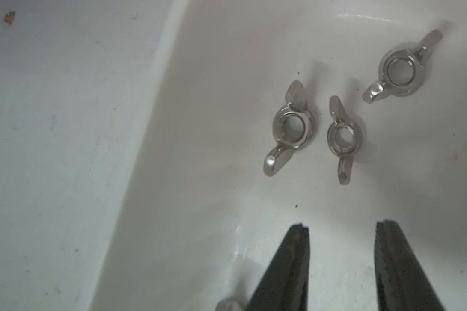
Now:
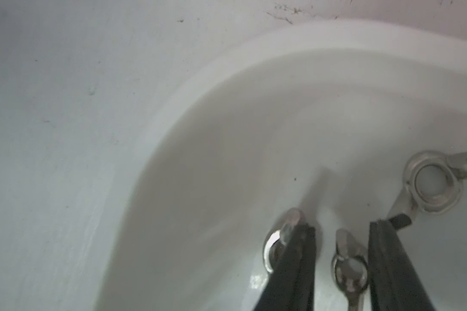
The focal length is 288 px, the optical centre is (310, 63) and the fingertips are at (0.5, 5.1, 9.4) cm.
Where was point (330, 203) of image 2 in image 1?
[325, 90]
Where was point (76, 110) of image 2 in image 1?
[121, 32]
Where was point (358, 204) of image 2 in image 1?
[348, 90]
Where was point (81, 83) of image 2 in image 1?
[125, 10]
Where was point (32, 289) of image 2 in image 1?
[86, 174]
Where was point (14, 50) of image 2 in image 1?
out of view
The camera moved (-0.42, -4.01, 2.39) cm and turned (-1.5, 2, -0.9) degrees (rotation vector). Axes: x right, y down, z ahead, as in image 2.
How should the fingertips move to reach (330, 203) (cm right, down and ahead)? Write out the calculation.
Match in image 1: (325, 90)
Lens distortion: small
Corrected for the turn = (325, 90) rotated by (1.5, -2, 0.9) degrees = (315, 83)
Parallax in y = 83 - 203 = -120 px
Pixels from centre = 83 - 63 = 20 px
Depth = (focal length * move down - pixels from centre * move ahead) / parallax = (288 * (-4.01) - 20 * 2.39) / (-120) = (-1154.88 - 47.8) / (-120) = -1202.68 / (-120) = 10.0 cm
Right of the camera ≈ 0.7 cm
Down from the camera ≈ 4.5 cm
From the fingertips = (right, down, depth) - fingertips = (0.7, 4.5, 10.0) - (0.5, 5.1, 9.4) = (0.2, -0.6, 0.6) cm
Would closing now pinch that exact spot? maybe
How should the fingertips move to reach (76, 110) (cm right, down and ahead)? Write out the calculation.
Match in image 1: (121, 32)
Lens distortion: small
Corrected for the turn = (121, 32) rotated by (1.5, -2, 0.9) degrees = (106, 20)
Parallax in y = 20 - 110 = -90 px
Pixels from centre = 20 - 63 = -43 px
Depth = (focal length * move down - pixels from centre * move ahead) / parallax = (288 * (-4.01) - (-43) * 2.39) / (-90) = (-1154.88 - (-102.77)) / (-90) = -1052.11 / (-90) = 11.7 cm
Right of the camera = (x - centre x) * depth / focal length = (76 - 310) * 11.7 / 288 = -9.5 cm
Down from the camera = (y - centre y) * depth / focal length = (110 - 63) * 11.7 / 288 = 1.9 cm
From the fingertips = (right, down, depth) - fingertips = (-9.5, 1.9, 11.7) - (0.5, 5.1, 9.4) = (-10.0, -3.2, 2.3) cm
Would closing now pinch that exact spot? no
